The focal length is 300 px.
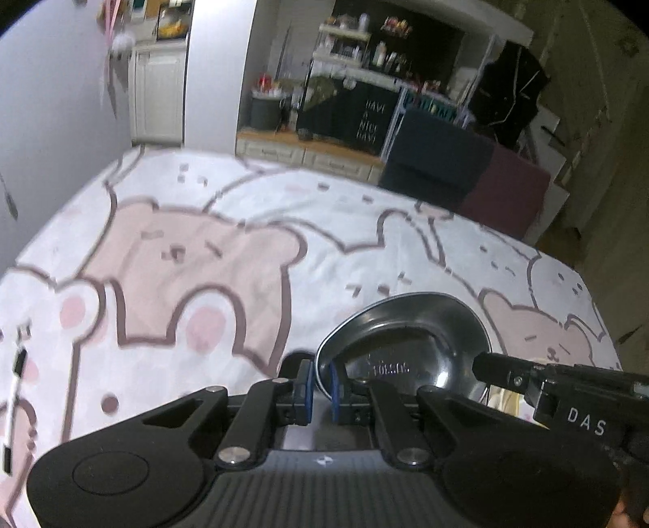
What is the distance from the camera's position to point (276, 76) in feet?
6.14

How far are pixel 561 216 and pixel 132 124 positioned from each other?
4145 mm

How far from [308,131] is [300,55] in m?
0.69

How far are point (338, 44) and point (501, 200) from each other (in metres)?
1.56

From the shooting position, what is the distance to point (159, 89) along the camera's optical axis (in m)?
1.62

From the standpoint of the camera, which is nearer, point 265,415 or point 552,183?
point 265,415

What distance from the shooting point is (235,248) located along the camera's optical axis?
1.331 ft

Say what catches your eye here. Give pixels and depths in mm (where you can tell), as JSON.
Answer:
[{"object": "steel bowl", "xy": [410, 337], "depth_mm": 197}, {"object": "dark blue chair", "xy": [438, 163], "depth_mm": 1092}, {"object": "black-and-white pen", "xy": [16, 378]}, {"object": "bear-print tablecloth", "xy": [203, 260], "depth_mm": 379}, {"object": "maroon chair", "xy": [511, 187], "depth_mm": 1735}]

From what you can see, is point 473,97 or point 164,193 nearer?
point 164,193

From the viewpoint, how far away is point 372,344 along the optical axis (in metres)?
0.19

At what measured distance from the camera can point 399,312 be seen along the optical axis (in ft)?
0.62

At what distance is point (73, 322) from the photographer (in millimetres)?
271

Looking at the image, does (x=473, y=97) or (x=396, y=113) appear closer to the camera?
(x=473, y=97)

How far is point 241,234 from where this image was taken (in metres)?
0.43

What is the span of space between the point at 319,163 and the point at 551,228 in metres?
2.28

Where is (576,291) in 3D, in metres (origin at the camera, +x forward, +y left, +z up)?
(0.587, -0.658, 0.016)

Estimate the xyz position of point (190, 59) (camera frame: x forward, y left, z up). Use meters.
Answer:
(1.441, 0.909, 1.618)

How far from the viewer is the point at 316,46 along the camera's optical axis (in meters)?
1.57
